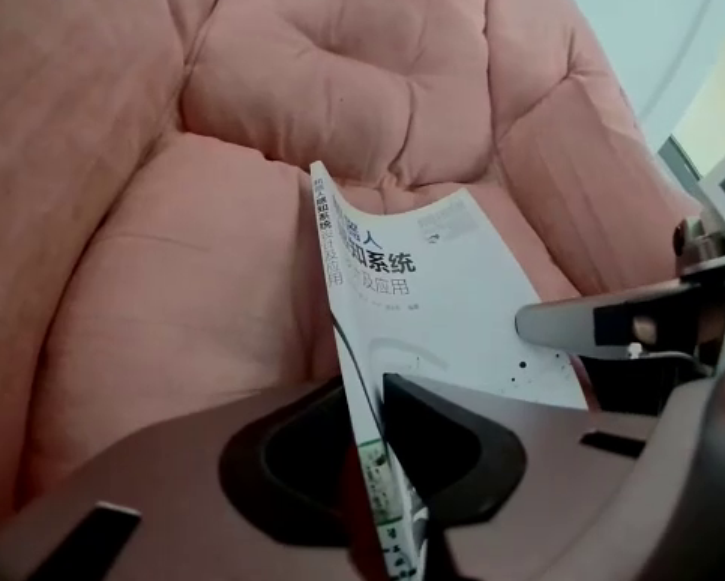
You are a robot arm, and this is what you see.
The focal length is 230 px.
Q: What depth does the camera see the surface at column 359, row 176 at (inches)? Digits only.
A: 8.9
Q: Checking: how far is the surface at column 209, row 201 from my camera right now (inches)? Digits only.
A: 4.0
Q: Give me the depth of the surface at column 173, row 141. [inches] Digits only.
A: 4.0
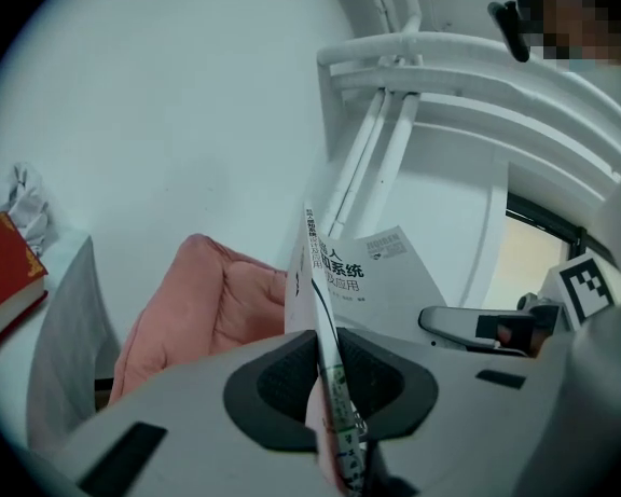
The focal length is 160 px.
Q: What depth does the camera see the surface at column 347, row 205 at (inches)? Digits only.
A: 28.3
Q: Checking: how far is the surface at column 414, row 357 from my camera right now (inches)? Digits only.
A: 2.3
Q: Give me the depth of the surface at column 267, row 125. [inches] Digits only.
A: 25.5
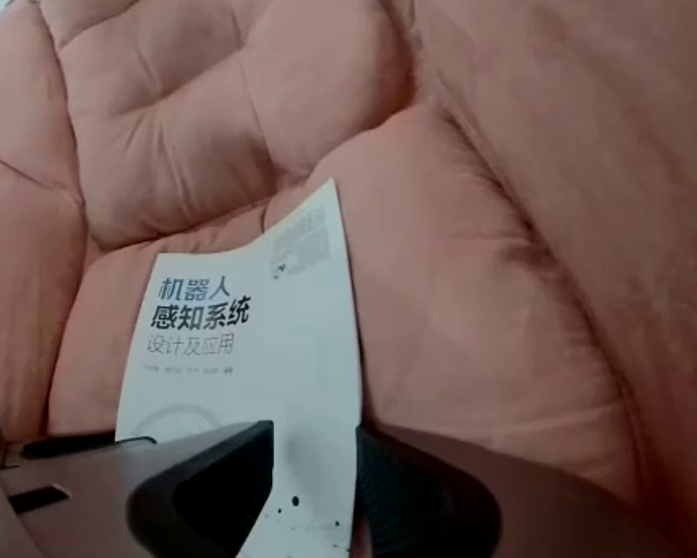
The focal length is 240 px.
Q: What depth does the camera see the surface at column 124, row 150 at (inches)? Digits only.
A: 6.7
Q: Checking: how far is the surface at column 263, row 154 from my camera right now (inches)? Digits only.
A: 7.4
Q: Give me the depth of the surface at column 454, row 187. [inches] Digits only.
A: 3.9
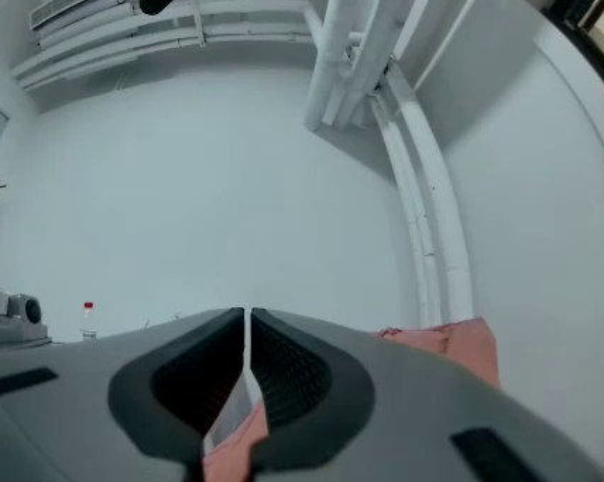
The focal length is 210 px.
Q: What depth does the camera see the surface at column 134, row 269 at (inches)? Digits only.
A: 36.6
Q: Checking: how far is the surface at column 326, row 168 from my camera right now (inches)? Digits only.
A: 50.0
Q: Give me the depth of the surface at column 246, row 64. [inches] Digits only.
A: 54.2
